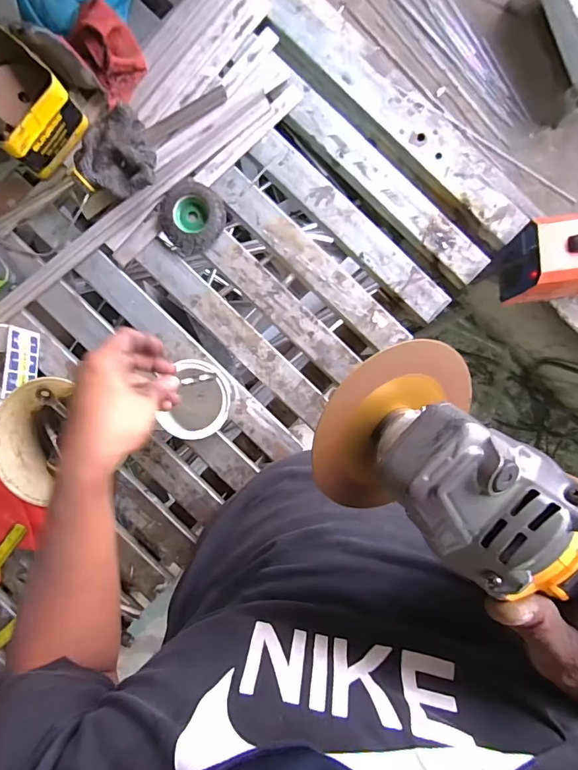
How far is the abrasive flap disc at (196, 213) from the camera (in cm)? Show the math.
Opposite edges: (169, 190), (213, 244)
Physical span: about 10.3 cm
Span in the image = sqrt((213 - 169)^2 + (244 - 190)^2) = 70 px
Focal length: about 430 px
Depth = focal length * physical span / span in the image = 430 * 10.3 / 70 = 63.3 cm
